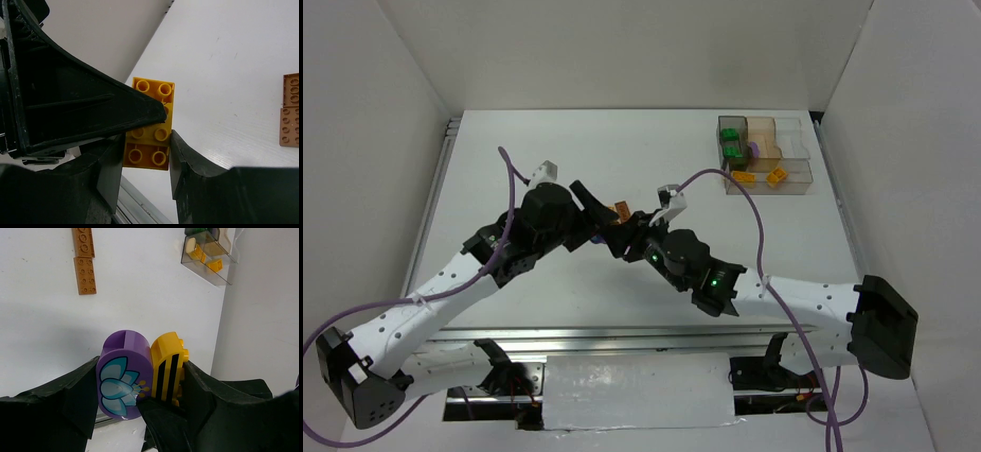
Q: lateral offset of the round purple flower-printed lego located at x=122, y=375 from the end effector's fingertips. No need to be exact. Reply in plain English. For the round purple flower-printed lego located at x=122, y=375: 1 centimetre to the left.
